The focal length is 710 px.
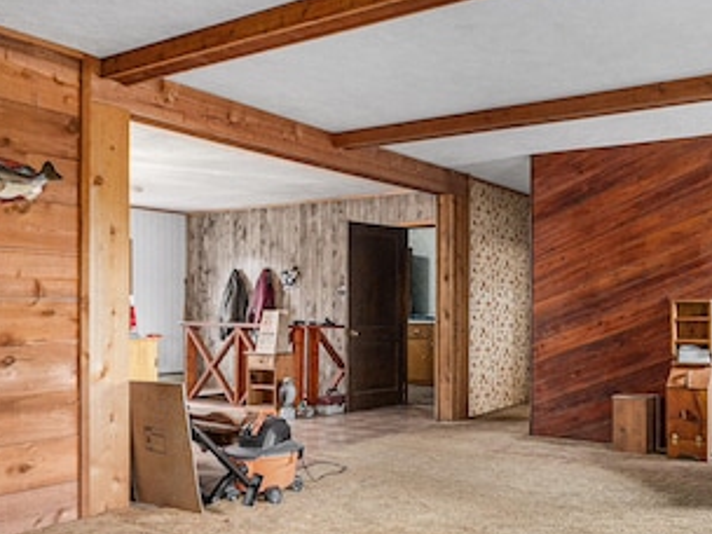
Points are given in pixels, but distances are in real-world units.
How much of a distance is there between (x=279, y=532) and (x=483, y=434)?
3027mm

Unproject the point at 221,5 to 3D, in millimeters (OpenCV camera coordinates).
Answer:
(-553, -1130, 3377)

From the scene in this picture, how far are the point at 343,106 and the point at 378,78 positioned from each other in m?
0.66

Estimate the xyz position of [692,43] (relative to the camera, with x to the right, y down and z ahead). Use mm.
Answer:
(1691, -1131, 3424)

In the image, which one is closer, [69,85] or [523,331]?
[69,85]

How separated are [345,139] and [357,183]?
7.35 ft

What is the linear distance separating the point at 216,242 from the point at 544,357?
578 cm

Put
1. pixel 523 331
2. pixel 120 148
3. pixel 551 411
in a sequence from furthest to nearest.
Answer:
pixel 523 331, pixel 551 411, pixel 120 148

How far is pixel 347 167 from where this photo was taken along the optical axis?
5909 mm

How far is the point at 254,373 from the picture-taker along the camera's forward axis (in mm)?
8337

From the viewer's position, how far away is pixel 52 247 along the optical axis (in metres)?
3.93

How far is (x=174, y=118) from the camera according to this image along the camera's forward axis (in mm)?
4565

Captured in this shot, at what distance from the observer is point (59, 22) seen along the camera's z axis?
3651mm

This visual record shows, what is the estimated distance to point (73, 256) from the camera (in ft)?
13.2

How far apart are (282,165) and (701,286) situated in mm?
3949

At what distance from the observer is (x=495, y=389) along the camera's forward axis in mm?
7547

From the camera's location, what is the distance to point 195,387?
8.98 meters

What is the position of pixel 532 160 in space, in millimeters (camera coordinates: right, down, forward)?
(1587, -948, 6247)

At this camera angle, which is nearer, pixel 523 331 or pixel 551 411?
pixel 551 411

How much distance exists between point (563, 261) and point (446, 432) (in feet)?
6.02

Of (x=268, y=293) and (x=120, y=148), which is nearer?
(x=120, y=148)

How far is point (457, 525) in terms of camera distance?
340cm

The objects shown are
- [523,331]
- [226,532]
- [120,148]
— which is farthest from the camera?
[523,331]
